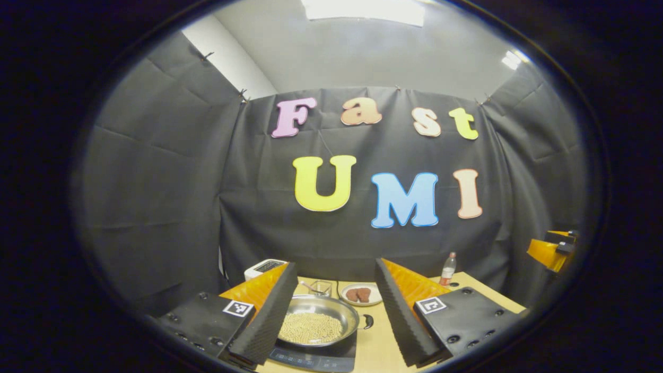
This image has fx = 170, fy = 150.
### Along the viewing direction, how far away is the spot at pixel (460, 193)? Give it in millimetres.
778 mm

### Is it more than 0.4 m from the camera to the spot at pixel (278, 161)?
yep

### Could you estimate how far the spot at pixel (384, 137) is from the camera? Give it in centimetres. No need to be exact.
92 cm

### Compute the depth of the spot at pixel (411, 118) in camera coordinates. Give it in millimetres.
920 mm

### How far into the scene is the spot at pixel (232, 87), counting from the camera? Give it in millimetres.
1021 mm

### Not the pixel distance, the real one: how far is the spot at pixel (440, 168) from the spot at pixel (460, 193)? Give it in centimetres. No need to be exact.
21 cm

